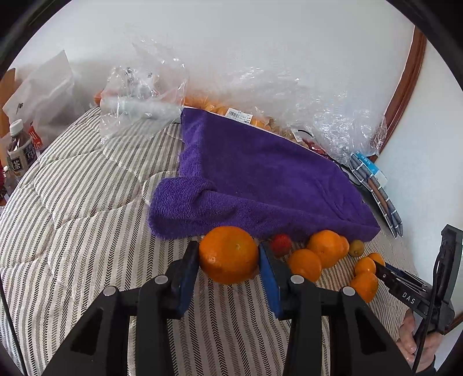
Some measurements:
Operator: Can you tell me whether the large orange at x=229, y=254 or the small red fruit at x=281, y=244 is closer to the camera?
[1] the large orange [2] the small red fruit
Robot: [1] the large orange
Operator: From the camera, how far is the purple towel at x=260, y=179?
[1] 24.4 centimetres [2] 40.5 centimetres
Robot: [1] 24.4 centimetres
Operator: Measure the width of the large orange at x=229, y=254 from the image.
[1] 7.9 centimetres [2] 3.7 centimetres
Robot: [2] 3.7 centimetres
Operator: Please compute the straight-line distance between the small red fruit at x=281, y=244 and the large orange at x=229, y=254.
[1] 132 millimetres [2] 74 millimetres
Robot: [2] 74 millimetres
